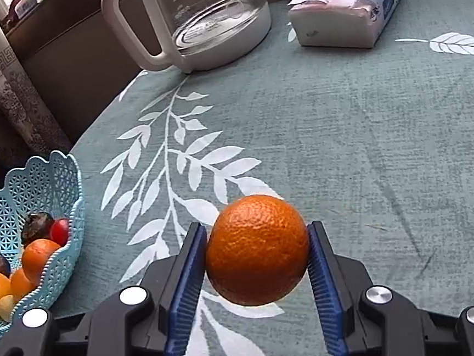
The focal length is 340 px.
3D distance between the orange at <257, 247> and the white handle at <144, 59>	0.350 meters
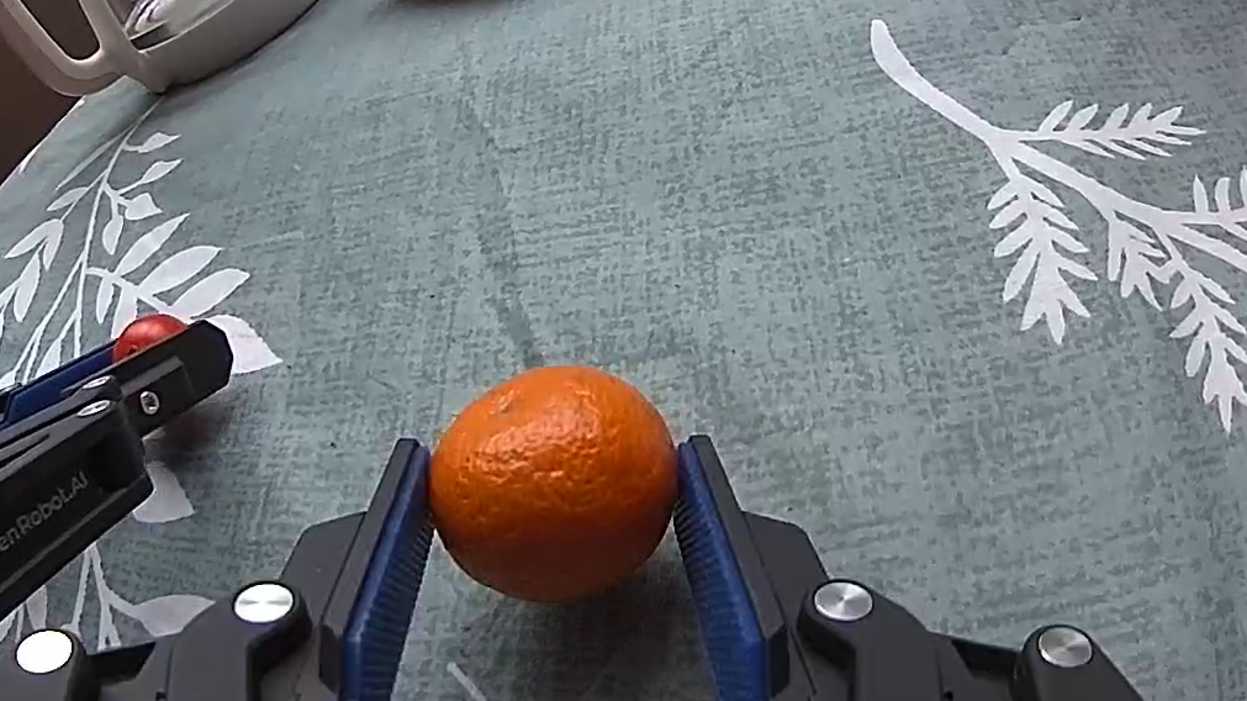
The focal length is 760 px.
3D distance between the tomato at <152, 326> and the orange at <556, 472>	0.136 meters
